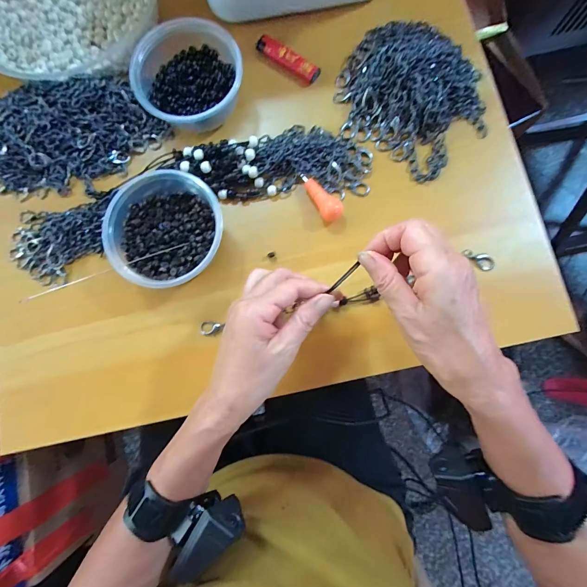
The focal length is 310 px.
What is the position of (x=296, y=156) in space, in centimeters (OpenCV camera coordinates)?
(0.4, -14.5, 32.8)

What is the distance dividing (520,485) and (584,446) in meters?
0.722

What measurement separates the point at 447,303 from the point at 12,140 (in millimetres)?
453

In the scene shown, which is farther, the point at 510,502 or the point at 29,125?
the point at 29,125

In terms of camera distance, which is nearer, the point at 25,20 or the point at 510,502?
the point at 510,502

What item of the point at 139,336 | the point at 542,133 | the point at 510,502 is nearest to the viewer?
the point at 510,502

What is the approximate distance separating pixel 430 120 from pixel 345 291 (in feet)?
0.652

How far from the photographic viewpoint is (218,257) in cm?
33.1

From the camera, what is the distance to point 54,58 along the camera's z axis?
344mm

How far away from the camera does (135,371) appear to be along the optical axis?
12.57 inches

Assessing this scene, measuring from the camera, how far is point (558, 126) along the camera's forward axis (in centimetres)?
82.9

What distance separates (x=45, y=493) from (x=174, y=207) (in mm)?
628

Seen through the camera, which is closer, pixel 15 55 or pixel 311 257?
pixel 311 257

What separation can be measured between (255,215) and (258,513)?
30.4 centimetres

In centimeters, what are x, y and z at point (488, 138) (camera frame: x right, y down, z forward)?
(21.1, -16.8, 33.8)

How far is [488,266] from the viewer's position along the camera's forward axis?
1.046ft

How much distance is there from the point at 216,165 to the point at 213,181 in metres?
0.016

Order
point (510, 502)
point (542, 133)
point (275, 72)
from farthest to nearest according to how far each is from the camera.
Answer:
1. point (542, 133)
2. point (275, 72)
3. point (510, 502)

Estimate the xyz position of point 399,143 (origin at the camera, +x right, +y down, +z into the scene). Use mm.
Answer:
(115, -162, 338)

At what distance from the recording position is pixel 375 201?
335 millimetres

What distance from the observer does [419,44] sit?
0.319m

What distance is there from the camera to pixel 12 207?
351mm

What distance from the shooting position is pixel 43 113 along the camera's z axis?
0.324m
